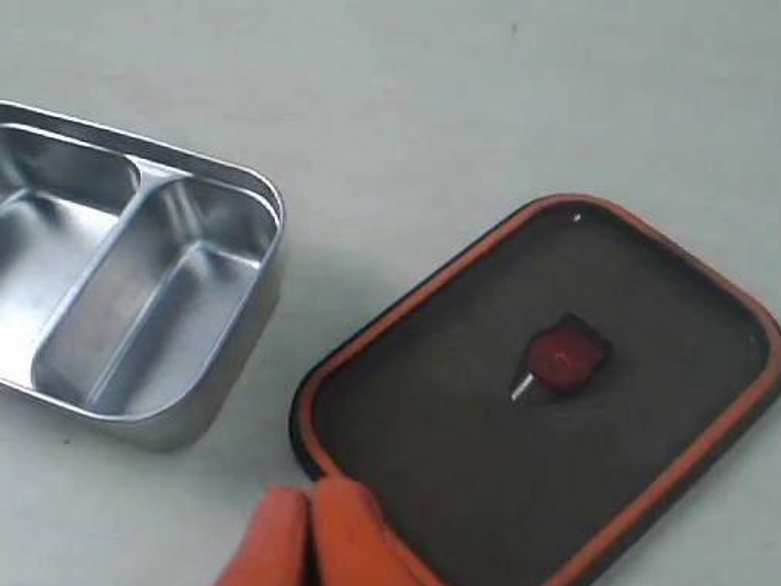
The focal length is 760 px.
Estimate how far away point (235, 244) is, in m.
0.430
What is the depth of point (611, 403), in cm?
36.0
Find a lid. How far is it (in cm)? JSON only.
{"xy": [522, 412], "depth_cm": 36.3}
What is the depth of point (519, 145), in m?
0.455
